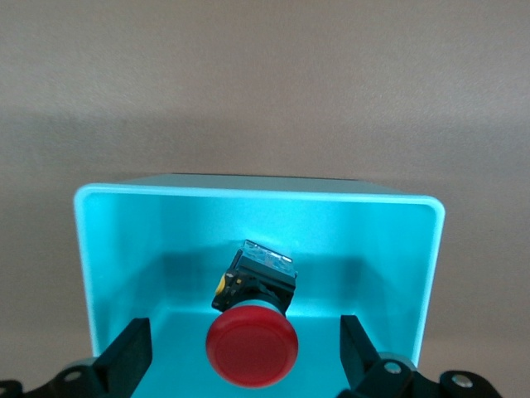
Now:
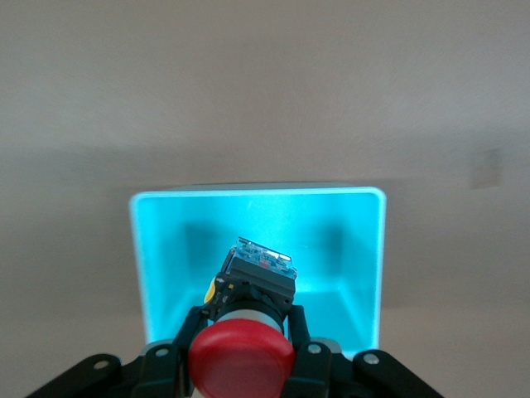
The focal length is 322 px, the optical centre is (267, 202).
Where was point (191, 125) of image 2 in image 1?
[175, 94]
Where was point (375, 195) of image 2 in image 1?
[431, 207]
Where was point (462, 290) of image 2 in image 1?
[505, 324]
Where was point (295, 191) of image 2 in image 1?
[316, 194]
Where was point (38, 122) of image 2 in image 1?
out of view
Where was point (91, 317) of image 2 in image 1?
[38, 334]
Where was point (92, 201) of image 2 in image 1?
[40, 188]
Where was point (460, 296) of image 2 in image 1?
[502, 331]
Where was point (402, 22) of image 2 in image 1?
out of view
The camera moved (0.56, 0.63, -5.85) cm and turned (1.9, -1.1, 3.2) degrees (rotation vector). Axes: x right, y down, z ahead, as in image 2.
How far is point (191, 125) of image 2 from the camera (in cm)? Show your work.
Same point in image 1: (175, 94)
Lens distortion: small
Without the rotation = (175, 94) rotated by (-1.9, 1.1, -3.2) degrees = (177, 111)
Disparity in x = 177 − 191 = -14 px
Pixels from centre = 177 − 267 = -90 px
Depth = (focal length × move right − pixels from centre × move ahead) / disparity = (322 × 0.56 − (-90) × (-5.85)) / (-14) = (180.32 − 526.5) / (-14) = -346.18 / (-14) = 24.7 cm
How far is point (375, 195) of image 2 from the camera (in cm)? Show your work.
Same point in image 1: (431, 207)
Lens distortion: small
Without the rotation = (431, 207) rotated by (-1.9, 1.1, -3.2) degrees = (439, 208)
Disparity in x = 439 − 375 = 64 px
Pixels from centre = 439 − 267 = 172 px
Depth = (focal length × move right − pixels from centre × move ahead) / disparity = (322 × 0.56 − 172 × (-5.85)) / 64 = (180.32 − (-1006.2)) / 64 = 1186.52 / 64 = 18.5 cm
